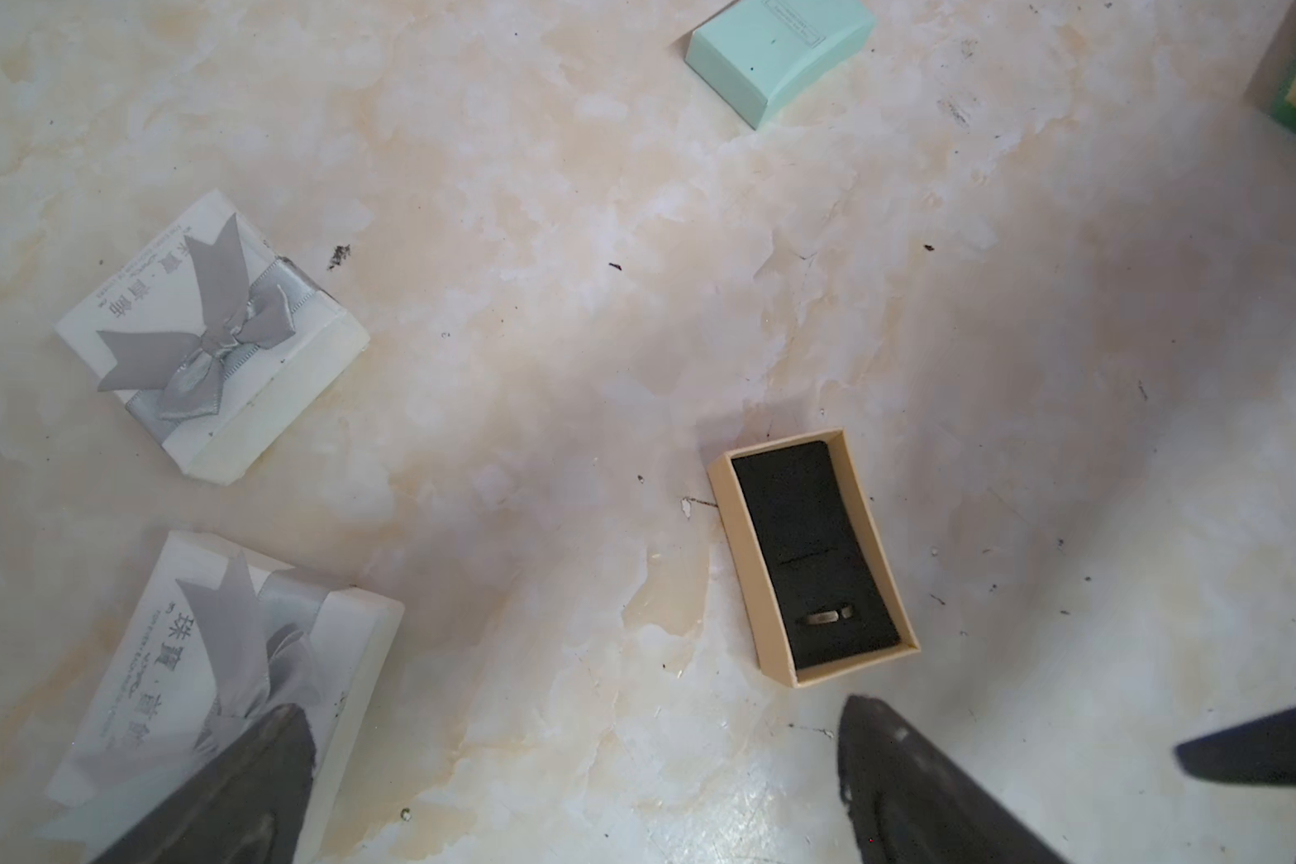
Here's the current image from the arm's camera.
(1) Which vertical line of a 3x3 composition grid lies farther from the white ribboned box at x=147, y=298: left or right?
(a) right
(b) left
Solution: (a)
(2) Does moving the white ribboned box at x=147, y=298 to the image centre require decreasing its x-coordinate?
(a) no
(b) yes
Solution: (a)
